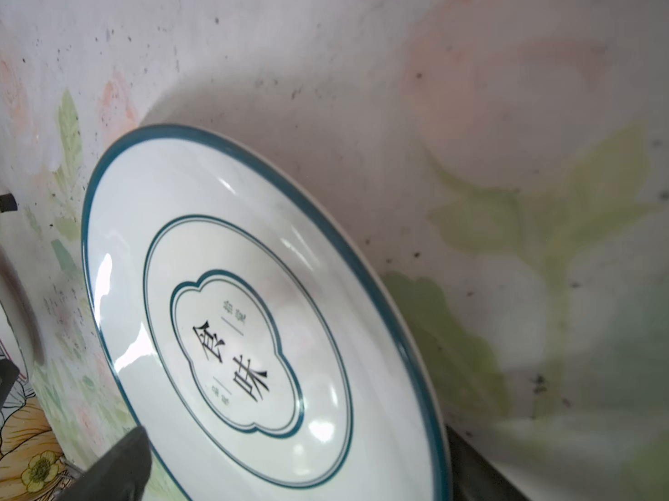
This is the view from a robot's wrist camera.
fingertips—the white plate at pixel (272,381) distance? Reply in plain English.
The white plate at pixel (272,381) sits 3.6 cm from the gripper's fingertips.

